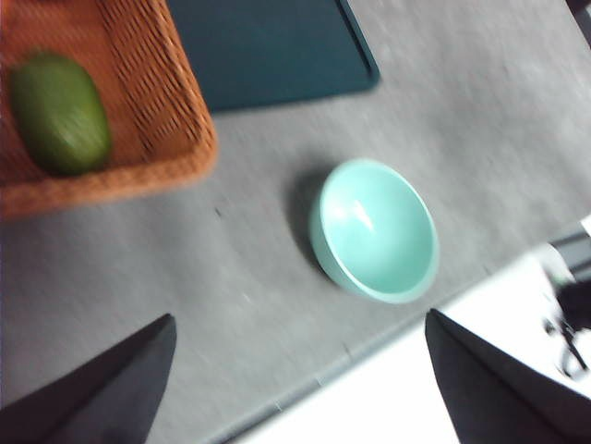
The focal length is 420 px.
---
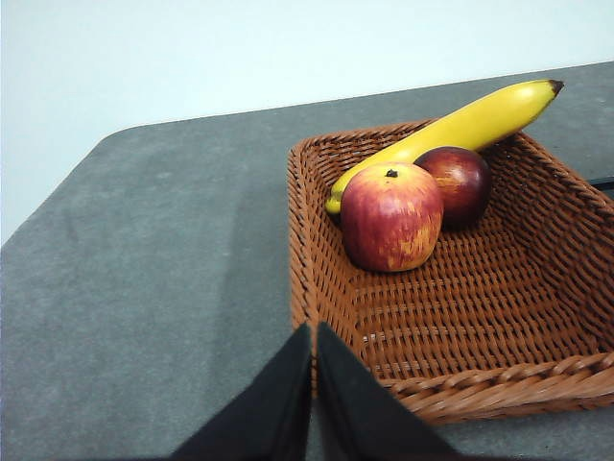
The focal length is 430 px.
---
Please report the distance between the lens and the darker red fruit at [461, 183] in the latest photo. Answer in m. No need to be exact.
0.31 m
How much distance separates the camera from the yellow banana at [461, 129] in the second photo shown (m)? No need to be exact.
0.35 m
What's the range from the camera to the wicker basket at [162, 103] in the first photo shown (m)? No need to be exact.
0.30 m
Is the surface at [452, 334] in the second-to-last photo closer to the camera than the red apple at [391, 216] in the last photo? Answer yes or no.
yes
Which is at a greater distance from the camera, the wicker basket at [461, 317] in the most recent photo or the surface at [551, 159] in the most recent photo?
the surface at [551, 159] in the most recent photo
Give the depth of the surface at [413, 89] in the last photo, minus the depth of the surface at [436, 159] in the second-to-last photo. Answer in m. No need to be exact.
0.19 m
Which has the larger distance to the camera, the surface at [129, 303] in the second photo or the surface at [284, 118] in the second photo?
the surface at [284, 118] in the second photo
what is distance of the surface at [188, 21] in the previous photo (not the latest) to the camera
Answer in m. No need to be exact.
0.38 m
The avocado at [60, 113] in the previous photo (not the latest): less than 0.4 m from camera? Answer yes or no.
yes
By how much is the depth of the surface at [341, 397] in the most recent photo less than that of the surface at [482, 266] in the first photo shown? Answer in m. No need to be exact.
0.40 m
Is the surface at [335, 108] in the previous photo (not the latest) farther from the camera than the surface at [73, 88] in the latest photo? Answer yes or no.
no
